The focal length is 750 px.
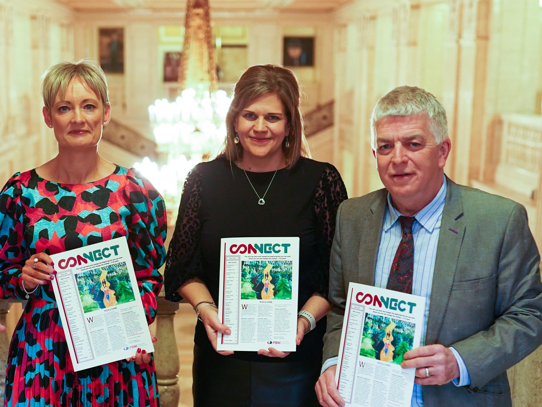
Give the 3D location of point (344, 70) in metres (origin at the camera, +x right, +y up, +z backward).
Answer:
(2.24, 4.10, -23.81)

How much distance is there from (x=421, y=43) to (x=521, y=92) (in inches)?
152

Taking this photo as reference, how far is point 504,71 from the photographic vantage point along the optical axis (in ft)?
44.3

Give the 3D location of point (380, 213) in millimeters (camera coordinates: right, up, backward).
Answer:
(322, -31, -2286)

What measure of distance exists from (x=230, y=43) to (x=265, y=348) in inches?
1024

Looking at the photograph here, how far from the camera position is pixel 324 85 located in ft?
87.7

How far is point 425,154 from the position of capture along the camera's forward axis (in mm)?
2150

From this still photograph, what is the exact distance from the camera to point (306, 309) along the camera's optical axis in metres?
2.44

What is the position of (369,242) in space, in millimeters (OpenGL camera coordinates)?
(288, -118, -2273)

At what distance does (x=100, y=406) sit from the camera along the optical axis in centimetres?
243

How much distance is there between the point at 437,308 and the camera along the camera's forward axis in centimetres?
219

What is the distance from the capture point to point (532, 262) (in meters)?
2.21

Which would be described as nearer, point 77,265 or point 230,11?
point 77,265

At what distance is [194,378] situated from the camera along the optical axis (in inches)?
102

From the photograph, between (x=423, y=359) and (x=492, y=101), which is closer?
(x=423, y=359)

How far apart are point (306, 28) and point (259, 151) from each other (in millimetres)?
24749

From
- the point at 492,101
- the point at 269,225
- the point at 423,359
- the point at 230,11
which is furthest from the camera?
the point at 230,11

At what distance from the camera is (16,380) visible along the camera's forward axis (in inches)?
93.5

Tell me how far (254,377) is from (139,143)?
21.2 m

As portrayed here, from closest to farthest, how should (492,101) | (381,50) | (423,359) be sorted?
1. (423,359)
2. (492,101)
3. (381,50)

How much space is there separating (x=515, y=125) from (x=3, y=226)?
10.8 meters

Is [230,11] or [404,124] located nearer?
[404,124]

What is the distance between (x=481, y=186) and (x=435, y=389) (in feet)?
37.1
